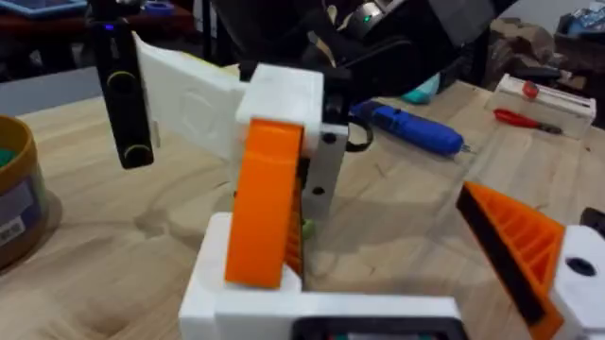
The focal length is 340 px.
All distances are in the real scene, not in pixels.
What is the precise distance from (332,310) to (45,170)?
456 mm

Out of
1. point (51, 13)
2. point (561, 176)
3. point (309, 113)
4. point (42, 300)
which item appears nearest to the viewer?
point (309, 113)

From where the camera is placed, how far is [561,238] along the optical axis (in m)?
0.099

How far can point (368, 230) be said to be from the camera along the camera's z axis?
15.53 inches

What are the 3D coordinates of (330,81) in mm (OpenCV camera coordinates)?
(17, -51, 192)

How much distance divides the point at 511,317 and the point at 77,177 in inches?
19.16

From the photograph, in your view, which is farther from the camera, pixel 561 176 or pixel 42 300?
pixel 561 176

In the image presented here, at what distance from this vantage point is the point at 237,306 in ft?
0.226

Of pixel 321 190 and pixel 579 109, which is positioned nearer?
pixel 321 190

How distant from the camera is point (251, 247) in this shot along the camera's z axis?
0.078m

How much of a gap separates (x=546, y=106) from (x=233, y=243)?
31.18 inches

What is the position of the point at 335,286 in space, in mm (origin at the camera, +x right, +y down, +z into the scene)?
(34, 108, 328)

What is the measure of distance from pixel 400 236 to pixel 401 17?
0.799ft

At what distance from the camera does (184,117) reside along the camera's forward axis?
0.210 m

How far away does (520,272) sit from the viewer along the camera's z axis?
98mm

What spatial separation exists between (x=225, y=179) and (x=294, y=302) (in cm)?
37.8

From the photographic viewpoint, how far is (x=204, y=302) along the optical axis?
0.074 metres

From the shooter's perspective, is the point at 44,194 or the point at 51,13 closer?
the point at 44,194

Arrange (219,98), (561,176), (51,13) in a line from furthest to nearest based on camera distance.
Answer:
(51,13), (561,176), (219,98)

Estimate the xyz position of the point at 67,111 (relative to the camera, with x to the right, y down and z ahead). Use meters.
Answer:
(-0.345, -0.092, 0.512)

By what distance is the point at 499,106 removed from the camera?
71.9 centimetres

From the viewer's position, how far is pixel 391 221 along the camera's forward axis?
1.350 ft
